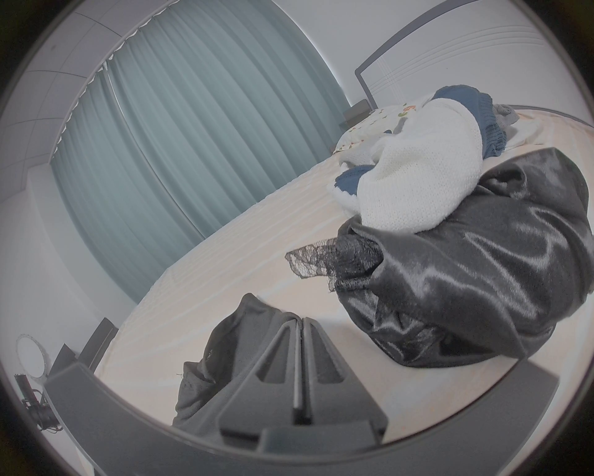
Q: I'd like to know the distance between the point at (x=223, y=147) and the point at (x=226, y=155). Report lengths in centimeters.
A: 6.6 cm
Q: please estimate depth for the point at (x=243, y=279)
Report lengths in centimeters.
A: 26.1 cm
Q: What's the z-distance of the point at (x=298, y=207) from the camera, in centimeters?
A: 40.7 cm
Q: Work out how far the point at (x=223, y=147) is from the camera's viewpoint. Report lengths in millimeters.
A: 1101 mm
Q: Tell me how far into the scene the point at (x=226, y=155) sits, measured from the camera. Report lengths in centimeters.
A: 112.7 cm
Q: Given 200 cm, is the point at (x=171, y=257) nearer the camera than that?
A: yes
